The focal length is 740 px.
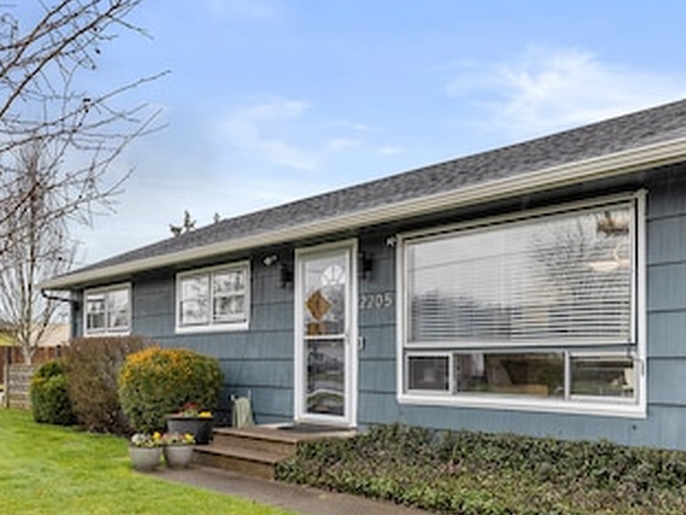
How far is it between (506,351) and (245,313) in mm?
4112

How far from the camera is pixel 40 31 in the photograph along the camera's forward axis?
79.2 inches

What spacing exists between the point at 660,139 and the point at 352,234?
345 centimetres

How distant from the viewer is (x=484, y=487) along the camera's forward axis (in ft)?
19.0

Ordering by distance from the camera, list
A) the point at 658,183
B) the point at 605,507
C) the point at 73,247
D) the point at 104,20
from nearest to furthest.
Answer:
the point at 104,20 < the point at 605,507 < the point at 658,183 < the point at 73,247

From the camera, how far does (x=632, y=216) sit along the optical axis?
20.5ft

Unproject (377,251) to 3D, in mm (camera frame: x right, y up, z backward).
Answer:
(346, 33, -8159)

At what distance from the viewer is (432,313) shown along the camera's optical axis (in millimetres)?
7554

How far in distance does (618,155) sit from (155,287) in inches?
309

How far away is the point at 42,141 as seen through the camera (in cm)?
218

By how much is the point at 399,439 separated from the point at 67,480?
3.32 meters

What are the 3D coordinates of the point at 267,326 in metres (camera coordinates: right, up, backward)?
(-1.00, -0.91, -9.48)

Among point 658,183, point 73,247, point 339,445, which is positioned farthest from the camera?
point 73,247

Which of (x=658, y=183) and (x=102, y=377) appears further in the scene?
(x=102, y=377)

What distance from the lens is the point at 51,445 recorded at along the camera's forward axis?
930 cm

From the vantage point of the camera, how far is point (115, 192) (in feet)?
7.75

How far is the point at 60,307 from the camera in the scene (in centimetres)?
2258

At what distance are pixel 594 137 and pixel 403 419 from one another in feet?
10.9

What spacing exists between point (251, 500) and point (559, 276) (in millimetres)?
3275

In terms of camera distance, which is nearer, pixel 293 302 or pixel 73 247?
pixel 293 302

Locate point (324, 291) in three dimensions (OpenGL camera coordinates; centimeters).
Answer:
(-24, -43, -878)

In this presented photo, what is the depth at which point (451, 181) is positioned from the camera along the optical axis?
26.2 ft

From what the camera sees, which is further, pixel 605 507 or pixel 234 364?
pixel 234 364
